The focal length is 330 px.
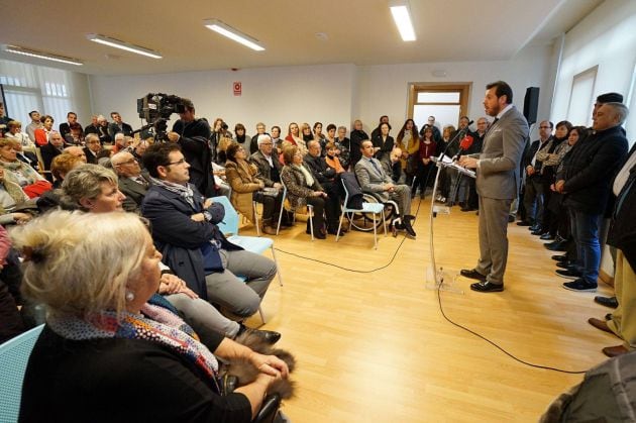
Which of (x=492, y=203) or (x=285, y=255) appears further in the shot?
(x=285, y=255)

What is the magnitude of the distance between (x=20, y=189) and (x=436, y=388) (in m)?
3.44

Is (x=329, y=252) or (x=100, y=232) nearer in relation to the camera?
(x=100, y=232)

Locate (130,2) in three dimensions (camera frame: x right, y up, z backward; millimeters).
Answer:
(-2225, 2483, -3885)

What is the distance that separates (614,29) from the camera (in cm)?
378

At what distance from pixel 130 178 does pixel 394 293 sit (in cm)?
233

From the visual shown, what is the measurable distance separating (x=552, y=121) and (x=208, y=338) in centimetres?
731

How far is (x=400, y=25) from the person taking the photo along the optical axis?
4.57 meters

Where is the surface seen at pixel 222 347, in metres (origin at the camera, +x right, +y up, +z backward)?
(-0.33, -0.47, -1.14)

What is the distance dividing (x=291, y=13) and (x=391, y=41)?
2.13m

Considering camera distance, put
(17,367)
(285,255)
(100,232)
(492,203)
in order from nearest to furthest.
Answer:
1. (100,232)
2. (17,367)
3. (492,203)
4. (285,255)

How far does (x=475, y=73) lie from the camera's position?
7.06 m

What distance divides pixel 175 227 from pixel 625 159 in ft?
10.3

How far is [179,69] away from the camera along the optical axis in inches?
334

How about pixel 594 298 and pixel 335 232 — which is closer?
pixel 594 298

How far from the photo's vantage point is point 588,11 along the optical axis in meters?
4.77

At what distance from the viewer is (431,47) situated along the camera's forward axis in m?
5.94

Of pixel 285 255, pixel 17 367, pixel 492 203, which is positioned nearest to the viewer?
pixel 17 367

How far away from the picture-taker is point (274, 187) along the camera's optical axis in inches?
178

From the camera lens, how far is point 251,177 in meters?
4.28

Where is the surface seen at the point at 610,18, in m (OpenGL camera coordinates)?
(3.53, 2.33, -3.96)

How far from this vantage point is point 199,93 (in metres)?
8.92

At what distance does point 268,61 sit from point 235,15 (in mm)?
3136
